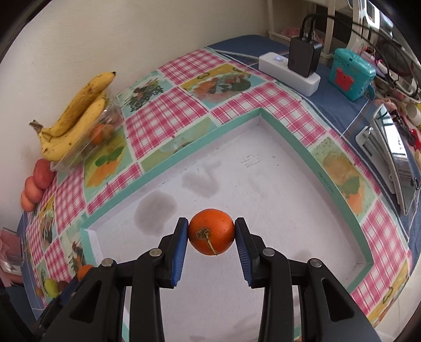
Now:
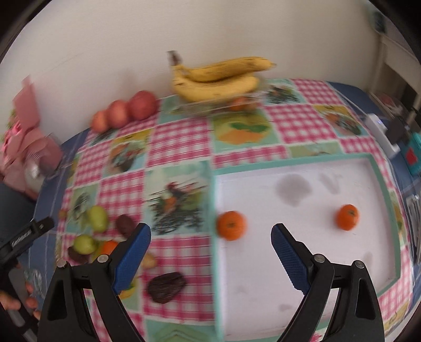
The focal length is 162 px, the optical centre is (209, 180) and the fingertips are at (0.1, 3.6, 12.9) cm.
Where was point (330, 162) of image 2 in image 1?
[198, 152]
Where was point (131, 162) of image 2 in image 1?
[51, 233]
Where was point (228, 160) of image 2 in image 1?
[96, 205]
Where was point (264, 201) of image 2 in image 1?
[129, 238]
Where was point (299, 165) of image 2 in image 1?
[156, 179]
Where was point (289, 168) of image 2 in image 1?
[145, 189]
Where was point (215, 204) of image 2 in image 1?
[94, 256]
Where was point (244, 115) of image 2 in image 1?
[107, 143]
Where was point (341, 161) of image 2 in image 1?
[215, 142]
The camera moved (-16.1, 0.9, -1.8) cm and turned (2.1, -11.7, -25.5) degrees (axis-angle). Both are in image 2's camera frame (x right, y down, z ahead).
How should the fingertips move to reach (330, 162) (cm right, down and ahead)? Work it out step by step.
In image 1: (198, 152)
Lens distortion: too large to triangulate
Estimated depth ~ 20.1 cm
Right of the camera ~ 18.9 cm
Down from the camera ~ -2.9 cm
From the fingertips = (right, down, depth) - fingertips = (18.9, -2.9, 20.1) - (0.1, 3.6, 12.9) = (18.8, -6.5, 7.2) cm
Would the fingertips close on that exact spot? no
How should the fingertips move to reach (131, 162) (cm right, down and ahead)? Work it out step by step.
In image 1: (51, 233)
Lens distortion: too large to triangulate
Estimated depth ~ 29.3 cm
Right of the camera ~ -15.6 cm
Down from the camera ~ -3.6 cm
From the fingertips = (right, down, depth) - fingertips = (-15.6, -3.6, 29.3) - (0.1, 3.6, 12.9) = (-15.7, -7.2, 16.4) cm
Would the fingertips close on that exact spot? no
